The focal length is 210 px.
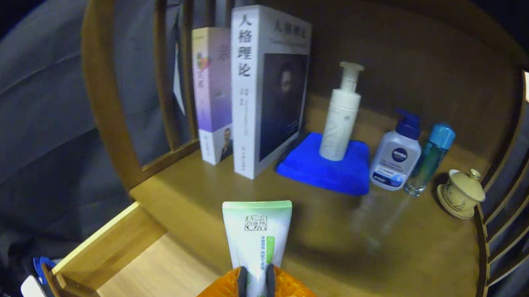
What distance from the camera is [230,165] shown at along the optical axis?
33.0cm

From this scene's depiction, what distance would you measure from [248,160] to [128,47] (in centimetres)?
67.5

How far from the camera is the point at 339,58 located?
1.084 ft

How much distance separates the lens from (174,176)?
30.2cm

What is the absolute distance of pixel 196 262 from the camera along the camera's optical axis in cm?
26.7

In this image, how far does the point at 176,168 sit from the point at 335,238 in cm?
26.2

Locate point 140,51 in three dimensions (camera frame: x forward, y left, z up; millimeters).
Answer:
(576, 418, 415)

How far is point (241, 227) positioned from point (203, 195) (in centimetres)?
15.2

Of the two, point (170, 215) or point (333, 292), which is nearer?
point (333, 292)

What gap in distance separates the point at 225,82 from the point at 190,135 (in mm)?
132

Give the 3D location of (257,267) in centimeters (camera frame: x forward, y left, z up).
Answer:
(12.3, 0.4, -9.2)

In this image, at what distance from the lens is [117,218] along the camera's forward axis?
0.758ft

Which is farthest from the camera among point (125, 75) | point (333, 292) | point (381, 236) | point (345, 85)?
point (125, 75)

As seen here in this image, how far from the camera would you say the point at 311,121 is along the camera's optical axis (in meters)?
0.41

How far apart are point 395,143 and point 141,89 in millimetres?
757

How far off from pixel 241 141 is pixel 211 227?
0.13 meters

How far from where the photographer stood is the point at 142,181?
0.29 m

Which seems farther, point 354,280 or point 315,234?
point 315,234

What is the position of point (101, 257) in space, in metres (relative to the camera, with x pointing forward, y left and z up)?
(0.199, 0.240, -0.166)

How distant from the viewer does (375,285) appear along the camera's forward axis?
0.15 metres

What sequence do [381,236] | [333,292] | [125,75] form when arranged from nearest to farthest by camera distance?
[333,292] < [381,236] < [125,75]

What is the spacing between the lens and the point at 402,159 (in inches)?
9.59

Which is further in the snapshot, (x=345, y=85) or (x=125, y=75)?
(x=125, y=75)
